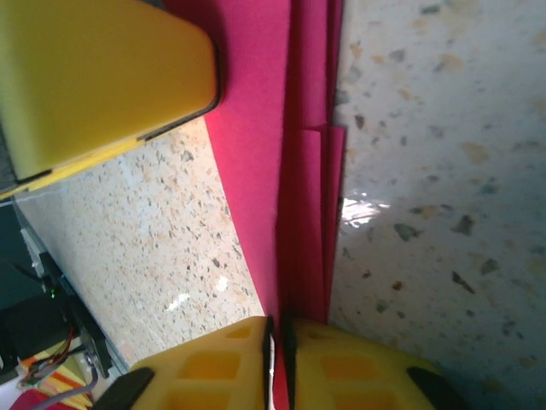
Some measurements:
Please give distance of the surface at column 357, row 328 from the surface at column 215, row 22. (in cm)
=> 7 centimetres
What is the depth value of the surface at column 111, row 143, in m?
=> 0.06 metres
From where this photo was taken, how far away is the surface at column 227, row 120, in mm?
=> 79 millimetres
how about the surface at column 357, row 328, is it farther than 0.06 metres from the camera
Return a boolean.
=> true
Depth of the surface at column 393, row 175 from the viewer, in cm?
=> 6 centimetres
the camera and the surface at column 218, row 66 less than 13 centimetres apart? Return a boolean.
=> true
